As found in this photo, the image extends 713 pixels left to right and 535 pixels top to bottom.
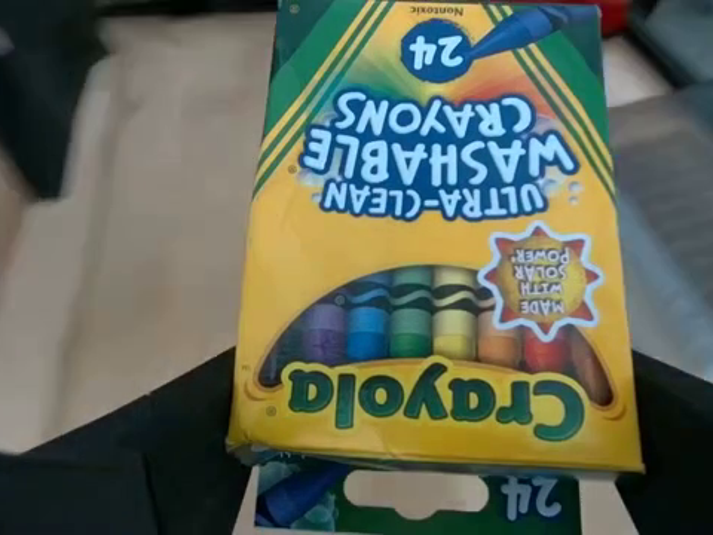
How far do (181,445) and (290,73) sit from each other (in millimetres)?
72

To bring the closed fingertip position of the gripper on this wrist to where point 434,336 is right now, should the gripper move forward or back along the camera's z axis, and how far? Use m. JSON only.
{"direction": "back", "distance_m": 0.027}

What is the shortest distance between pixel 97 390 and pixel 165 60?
309 millimetres

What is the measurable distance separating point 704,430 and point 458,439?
35 millimetres

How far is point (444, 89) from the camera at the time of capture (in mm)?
97

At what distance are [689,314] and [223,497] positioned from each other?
0.288 metres

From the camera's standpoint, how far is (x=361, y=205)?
0.294 feet

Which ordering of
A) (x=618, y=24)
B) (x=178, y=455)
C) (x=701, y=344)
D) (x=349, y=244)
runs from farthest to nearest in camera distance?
(x=618, y=24) → (x=701, y=344) → (x=349, y=244) → (x=178, y=455)

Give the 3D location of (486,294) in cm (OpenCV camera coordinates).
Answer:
(2.3, 0.5, 8.3)

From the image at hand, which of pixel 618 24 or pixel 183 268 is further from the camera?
pixel 618 24

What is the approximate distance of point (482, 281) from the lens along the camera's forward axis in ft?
0.276

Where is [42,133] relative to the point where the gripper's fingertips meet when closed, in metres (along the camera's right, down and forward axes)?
(-0.144, -0.074, 0.093)

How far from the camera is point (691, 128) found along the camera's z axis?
0.389m

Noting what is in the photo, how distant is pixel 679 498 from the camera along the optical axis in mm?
71

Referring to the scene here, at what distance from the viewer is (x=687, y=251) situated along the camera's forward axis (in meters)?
0.309

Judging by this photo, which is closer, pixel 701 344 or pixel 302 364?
pixel 302 364

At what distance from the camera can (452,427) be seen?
0.249ft

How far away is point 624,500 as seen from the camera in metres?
0.086

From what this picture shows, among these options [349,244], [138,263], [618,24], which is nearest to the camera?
[349,244]

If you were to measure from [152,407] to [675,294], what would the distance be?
30.7 centimetres

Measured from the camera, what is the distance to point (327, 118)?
9.5 centimetres

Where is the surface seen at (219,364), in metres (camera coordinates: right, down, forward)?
(-0.025, 0.018, 0.088)

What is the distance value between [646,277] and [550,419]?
0.895 feet

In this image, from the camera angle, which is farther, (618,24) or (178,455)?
(618,24)

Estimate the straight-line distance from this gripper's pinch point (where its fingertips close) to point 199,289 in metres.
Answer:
0.211

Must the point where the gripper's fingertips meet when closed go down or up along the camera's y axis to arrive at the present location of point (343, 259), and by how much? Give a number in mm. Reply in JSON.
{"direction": "up", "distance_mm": 21}

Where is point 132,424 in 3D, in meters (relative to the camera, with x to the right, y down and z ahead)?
(-0.030, 0.021, 0.066)
